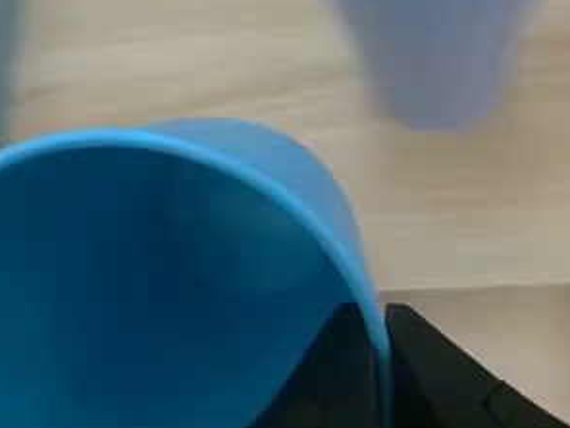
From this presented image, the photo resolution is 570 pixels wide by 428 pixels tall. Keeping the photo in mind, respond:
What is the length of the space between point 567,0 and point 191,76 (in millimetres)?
167

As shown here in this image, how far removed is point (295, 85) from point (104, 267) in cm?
15.2

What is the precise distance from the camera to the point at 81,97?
302 mm

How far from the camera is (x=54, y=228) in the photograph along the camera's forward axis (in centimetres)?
12.8

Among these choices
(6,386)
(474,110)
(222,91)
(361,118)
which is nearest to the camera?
(6,386)

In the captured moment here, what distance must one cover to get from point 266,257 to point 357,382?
101 millimetres

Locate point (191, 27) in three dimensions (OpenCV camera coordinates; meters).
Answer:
(-0.043, -0.087, 0.297)

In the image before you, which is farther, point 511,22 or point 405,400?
point 511,22

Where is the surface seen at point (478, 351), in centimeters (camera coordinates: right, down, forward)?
(11.7, 8.3, 36.7)

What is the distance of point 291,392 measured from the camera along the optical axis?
2.84 inches

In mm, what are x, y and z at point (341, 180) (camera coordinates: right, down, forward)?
(24, -14, 260)

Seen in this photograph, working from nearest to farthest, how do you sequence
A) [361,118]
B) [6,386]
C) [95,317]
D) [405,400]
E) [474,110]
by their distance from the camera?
1. [405,400]
2. [6,386]
3. [95,317]
4. [474,110]
5. [361,118]

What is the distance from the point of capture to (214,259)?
175mm

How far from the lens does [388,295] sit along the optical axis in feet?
0.84

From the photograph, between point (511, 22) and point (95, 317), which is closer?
point (95, 317)

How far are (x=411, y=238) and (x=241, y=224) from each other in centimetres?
9.7

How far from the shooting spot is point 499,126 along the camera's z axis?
249 mm

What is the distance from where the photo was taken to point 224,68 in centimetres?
28.7

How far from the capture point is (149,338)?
152 mm

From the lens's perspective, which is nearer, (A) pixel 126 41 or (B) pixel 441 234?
(B) pixel 441 234

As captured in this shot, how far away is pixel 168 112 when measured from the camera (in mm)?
289

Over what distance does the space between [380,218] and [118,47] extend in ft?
0.50

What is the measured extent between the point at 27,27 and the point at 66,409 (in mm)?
251
